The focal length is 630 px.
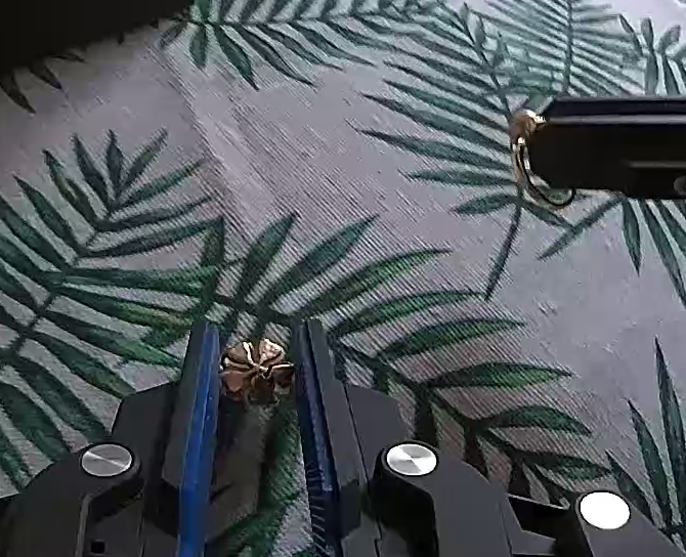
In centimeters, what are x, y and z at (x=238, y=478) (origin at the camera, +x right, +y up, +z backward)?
(-2.0, -4.1, -12.2)

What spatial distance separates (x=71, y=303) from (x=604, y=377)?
0.426 feet

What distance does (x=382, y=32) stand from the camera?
0.678ft

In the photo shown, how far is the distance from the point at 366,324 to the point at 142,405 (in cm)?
6.3

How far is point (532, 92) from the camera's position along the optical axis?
0.202m

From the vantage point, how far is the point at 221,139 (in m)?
0.168

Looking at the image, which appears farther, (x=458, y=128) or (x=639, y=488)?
(x=458, y=128)

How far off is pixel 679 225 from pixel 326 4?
14.4cm

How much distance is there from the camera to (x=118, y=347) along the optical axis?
0.431 feet

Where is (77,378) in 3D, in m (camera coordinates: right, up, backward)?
(-0.056, -0.023, -0.126)

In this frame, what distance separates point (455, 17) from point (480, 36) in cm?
1.3

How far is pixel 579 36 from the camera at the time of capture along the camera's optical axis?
230 millimetres

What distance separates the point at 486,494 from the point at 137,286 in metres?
0.095

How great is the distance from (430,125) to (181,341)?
0.326ft

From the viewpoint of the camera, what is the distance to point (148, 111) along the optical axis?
16.9 cm

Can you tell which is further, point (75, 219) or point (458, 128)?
point (458, 128)

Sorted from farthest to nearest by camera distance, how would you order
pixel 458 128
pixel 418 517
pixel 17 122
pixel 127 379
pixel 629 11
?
pixel 629 11 > pixel 458 128 > pixel 17 122 > pixel 127 379 > pixel 418 517

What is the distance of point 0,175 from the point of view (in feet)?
0.487

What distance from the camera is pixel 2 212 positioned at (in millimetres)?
143

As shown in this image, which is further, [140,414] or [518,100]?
[518,100]

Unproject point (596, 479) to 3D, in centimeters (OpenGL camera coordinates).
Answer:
(5.9, -4.8, -13.4)

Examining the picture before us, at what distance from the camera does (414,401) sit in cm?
13.8

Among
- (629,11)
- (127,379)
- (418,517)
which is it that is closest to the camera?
(418,517)
